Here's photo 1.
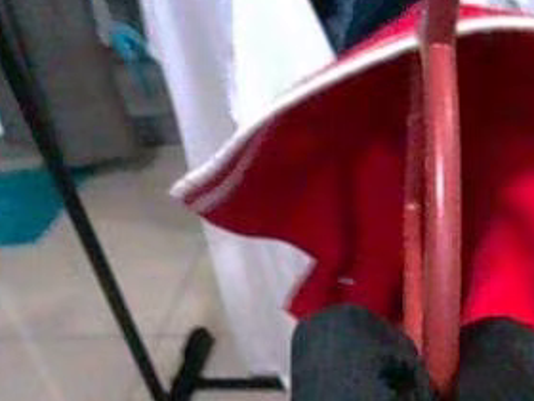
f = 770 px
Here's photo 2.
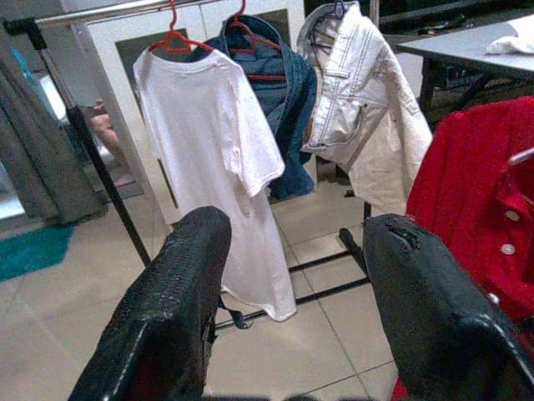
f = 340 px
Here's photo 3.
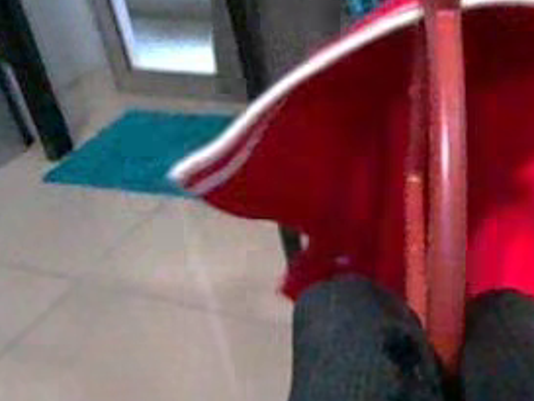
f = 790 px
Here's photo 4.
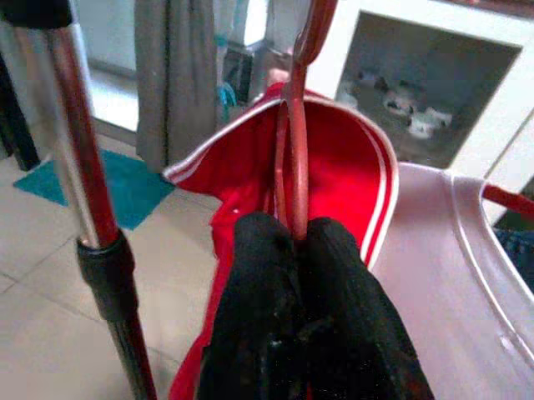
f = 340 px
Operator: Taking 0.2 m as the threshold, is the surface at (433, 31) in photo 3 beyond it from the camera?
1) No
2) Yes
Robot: 1) No
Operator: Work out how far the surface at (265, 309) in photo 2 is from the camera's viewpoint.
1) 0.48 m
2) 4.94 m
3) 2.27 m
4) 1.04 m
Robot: 4) 1.04 m
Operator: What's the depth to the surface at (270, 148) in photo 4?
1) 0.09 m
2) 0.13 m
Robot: 2) 0.13 m
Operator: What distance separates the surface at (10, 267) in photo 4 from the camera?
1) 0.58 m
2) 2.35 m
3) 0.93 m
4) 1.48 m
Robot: 3) 0.93 m
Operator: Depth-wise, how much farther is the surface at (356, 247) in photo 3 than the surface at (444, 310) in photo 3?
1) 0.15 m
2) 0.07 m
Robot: 2) 0.07 m
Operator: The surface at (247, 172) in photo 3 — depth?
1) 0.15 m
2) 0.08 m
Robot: 1) 0.15 m
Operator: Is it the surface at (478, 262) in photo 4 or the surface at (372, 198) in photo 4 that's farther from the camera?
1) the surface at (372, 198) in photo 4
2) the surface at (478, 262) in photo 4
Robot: 2) the surface at (478, 262) in photo 4
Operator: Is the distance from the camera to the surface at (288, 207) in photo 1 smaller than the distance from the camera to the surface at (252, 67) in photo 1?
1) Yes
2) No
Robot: 1) Yes
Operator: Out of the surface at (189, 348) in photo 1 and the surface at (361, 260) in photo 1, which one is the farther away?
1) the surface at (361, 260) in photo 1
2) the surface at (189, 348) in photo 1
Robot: 2) the surface at (189, 348) in photo 1
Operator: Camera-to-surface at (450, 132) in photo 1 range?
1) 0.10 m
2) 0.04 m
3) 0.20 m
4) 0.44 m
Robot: 1) 0.10 m
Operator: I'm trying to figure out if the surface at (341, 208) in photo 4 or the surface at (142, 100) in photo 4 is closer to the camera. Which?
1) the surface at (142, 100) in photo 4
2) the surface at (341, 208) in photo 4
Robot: 2) the surface at (341, 208) in photo 4
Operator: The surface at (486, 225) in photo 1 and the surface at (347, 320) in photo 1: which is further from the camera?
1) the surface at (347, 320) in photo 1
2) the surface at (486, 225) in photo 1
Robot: 2) the surface at (486, 225) in photo 1
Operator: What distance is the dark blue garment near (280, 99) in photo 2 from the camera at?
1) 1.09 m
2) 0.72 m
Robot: 2) 0.72 m
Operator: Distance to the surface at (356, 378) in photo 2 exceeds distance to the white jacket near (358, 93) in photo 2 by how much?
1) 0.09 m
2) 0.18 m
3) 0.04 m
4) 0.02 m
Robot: 2) 0.18 m
